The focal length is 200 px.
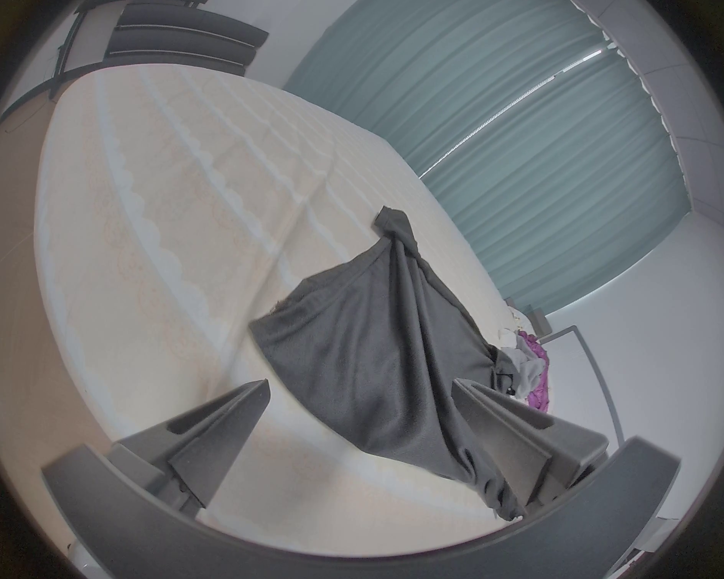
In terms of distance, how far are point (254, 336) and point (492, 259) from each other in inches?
71.60

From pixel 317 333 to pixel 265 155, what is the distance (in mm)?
223

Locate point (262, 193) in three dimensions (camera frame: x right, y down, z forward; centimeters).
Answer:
(-9.8, -9.4, 17.1)

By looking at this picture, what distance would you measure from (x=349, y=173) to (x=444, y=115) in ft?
4.671

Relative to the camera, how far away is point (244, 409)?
70mm

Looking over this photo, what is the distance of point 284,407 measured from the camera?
0.340 ft

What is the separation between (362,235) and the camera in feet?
0.850

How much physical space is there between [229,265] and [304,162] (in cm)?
21.1

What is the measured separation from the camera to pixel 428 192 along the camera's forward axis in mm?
1068

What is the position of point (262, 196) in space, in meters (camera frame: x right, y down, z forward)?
(-0.096, -0.091, 0.170)

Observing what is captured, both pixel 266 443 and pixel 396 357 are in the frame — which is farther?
pixel 396 357

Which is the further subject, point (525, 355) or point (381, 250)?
point (525, 355)

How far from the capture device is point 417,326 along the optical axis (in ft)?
0.721

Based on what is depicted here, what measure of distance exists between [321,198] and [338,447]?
256 millimetres

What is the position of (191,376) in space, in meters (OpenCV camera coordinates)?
(-0.088, 0.045, 0.078)

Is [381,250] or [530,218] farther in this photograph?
[530,218]

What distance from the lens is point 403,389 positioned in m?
0.167

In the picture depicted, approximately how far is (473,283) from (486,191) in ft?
3.577

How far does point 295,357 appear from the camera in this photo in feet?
0.395

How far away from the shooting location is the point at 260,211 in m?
0.160

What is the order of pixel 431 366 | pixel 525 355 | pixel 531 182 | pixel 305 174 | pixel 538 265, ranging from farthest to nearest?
pixel 538 265 → pixel 531 182 → pixel 525 355 → pixel 305 174 → pixel 431 366

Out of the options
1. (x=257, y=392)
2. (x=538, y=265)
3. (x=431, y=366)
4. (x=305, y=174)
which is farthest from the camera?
(x=538, y=265)

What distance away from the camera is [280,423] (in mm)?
97
